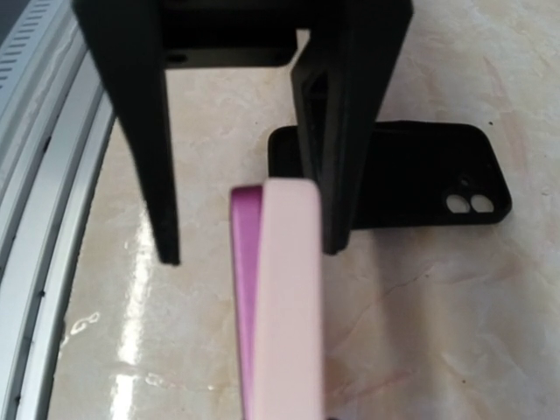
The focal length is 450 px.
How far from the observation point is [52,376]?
0.682 feet

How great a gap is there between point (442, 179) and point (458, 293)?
0.077 meters

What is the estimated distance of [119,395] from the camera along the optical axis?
0.204m

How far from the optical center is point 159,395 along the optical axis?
0.205m

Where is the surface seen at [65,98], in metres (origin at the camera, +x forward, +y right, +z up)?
(0.314, -0.160, 0.085)

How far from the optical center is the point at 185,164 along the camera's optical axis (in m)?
0.282

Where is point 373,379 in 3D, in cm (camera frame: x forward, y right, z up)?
(21.2, 4.9, -8.4)

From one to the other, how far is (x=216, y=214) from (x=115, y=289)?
2.83 inches

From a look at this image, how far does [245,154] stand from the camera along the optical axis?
287 mm

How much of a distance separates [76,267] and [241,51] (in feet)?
0.531

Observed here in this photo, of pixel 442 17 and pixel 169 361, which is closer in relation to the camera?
pixel 169 361

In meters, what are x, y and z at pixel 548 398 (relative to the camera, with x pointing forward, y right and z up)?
(0.205, 0.145, -0.100)

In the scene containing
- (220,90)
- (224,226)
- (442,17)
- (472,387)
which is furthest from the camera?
(442,17)

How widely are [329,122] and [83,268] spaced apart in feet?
0.582

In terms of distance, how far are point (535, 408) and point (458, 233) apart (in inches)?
4.29

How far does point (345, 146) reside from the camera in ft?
0.399

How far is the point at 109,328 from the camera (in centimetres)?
22.3

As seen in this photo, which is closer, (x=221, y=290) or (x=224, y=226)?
(x=221, y=290)

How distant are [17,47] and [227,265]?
11.18 inches

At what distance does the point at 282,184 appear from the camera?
0.091m

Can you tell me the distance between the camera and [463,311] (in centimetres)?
23.2

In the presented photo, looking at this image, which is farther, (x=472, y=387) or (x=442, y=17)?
(x=442, y=17)

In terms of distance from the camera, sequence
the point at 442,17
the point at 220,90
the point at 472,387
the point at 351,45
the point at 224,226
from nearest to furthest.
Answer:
1. the point at 351,45
2. the point at 472,387
3. the point at 224,226
4. the point at 220,90
5. the point at 442,17
